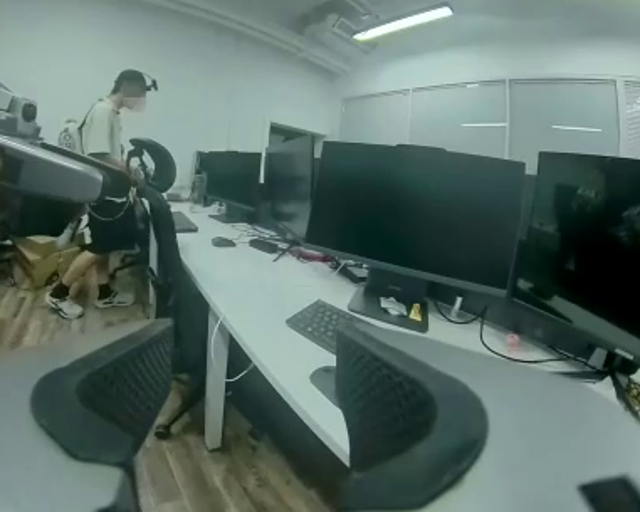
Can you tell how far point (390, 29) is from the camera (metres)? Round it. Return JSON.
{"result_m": 2.18}
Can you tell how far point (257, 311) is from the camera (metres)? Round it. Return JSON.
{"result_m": 0.61}
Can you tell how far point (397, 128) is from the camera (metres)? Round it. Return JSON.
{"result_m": 3.20}
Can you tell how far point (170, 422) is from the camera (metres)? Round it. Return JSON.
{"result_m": 0.88}
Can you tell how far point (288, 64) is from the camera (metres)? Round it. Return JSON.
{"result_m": 2.91}
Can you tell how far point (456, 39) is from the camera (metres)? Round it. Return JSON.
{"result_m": 2.36}
